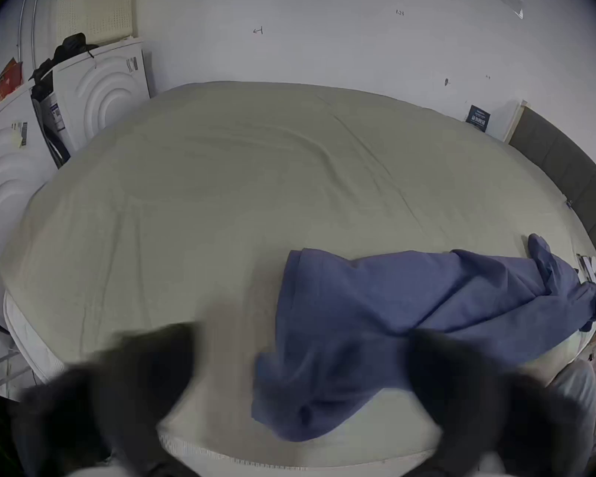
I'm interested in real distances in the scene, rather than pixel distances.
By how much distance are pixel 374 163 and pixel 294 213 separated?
185 millimetres

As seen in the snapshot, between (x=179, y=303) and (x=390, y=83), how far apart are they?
3.877ft

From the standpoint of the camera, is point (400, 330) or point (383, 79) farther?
point (383, 79)

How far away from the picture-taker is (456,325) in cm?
15.0

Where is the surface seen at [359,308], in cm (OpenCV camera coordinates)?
(4.7, 5.5, 15.4)

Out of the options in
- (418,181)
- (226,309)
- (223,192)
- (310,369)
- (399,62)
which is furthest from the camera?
(399,62)

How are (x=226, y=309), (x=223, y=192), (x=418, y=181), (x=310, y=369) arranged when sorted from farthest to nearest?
1. (x=418, y=181)
2. (x=223, y=192)
3. (x=226, y=309)
4. (x=310, y=369)

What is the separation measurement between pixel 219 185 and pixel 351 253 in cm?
19.3

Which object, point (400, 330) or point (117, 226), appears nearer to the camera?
point (400, 330)

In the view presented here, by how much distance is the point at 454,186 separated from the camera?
0.315 meters

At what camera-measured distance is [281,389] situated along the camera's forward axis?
0.125m

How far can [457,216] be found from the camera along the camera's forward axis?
261 millimetres

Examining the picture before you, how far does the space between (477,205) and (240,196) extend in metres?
0.399

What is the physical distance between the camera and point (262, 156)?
1.045 feet

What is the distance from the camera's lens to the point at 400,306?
157 mm

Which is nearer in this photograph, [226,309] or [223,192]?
[226,309]

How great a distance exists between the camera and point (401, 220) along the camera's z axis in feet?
0.810

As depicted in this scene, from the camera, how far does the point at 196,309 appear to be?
0.168m

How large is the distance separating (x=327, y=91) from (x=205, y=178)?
72.2 cm

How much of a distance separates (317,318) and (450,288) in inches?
5.46

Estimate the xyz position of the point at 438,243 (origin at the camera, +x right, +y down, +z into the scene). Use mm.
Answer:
(177, 7, 227)

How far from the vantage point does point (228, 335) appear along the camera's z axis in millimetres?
157

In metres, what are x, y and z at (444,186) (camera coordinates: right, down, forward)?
(0.260, -0.091, 0.307)
